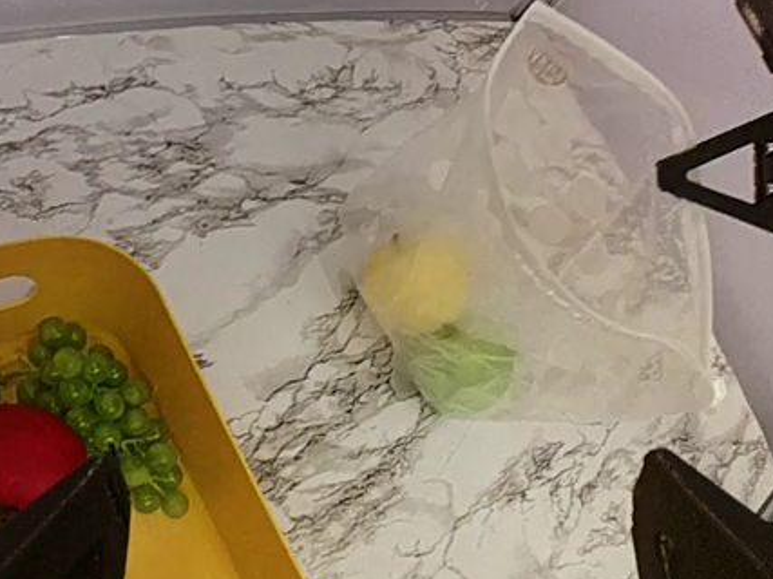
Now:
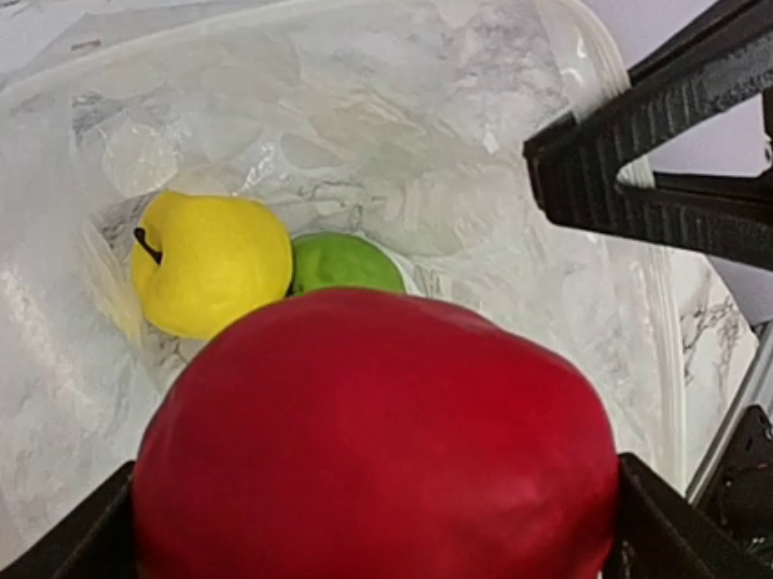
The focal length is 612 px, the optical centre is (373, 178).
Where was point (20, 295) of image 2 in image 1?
[287, 321]
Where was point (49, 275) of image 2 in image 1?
[309, 312]
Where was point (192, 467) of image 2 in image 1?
on the gripper
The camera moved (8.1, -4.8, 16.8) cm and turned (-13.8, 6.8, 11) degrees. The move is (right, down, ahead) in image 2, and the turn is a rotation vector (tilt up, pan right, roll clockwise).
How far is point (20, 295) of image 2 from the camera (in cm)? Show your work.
In image 1: (287, 321)
Lens distortion: too large to triangulate
Depth ≈ 28.5 cm
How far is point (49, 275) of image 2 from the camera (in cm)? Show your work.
In image 1: (309, 312)
Lens distortion: too large to triangulate
Depth ≈ 29.6 cm
